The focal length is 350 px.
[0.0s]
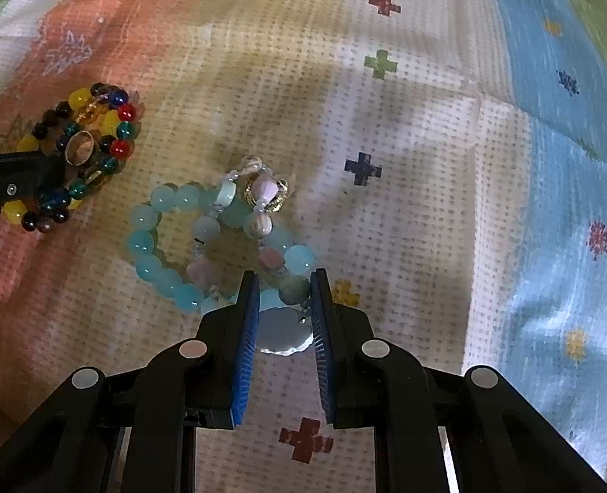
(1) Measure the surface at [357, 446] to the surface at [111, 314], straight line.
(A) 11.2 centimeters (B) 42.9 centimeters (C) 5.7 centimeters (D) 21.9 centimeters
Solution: A
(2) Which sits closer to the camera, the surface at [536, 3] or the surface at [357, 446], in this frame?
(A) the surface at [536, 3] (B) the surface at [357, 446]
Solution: B
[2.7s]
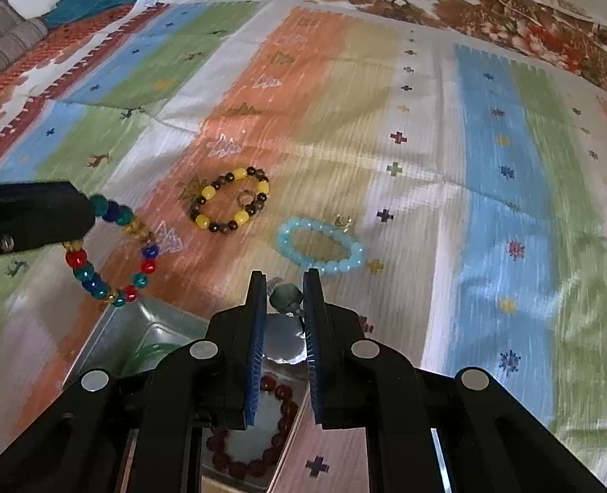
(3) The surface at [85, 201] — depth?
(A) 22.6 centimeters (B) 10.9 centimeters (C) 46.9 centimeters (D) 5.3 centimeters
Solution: B
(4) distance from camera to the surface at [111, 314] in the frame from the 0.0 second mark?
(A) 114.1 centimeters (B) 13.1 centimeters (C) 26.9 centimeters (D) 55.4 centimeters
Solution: B
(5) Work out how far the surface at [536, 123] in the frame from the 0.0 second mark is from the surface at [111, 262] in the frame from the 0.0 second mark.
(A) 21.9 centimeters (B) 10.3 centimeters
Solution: A
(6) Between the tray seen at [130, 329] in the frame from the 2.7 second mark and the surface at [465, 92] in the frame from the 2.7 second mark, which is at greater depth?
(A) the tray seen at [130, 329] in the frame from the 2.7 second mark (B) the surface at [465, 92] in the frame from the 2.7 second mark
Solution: B
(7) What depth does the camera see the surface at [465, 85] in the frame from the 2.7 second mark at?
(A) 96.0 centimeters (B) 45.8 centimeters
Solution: B
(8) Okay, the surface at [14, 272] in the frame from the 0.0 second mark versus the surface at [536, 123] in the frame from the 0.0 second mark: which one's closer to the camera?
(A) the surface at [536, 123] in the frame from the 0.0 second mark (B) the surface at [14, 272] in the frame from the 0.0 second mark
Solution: B
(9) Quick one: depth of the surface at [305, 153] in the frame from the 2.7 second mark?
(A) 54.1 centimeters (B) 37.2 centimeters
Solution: B
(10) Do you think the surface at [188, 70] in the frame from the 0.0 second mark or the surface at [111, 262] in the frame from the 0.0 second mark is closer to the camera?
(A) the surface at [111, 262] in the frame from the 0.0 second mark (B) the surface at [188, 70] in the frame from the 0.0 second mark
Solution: A
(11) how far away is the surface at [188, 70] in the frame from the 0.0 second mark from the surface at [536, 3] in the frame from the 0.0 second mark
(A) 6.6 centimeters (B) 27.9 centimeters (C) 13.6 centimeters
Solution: B
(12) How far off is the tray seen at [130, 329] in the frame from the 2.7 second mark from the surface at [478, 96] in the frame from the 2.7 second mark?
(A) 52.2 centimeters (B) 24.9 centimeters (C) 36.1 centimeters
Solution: A
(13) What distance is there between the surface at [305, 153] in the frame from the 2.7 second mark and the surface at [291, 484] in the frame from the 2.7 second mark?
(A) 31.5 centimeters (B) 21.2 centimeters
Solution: A
